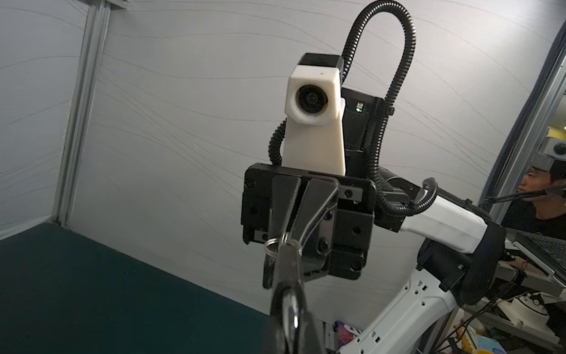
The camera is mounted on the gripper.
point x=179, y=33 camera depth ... 73 centimeters
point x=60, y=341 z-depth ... 54 centimeters
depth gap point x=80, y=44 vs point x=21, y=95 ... 10 centimeters
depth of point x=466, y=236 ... 45 centimeters
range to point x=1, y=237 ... 71 centimeters
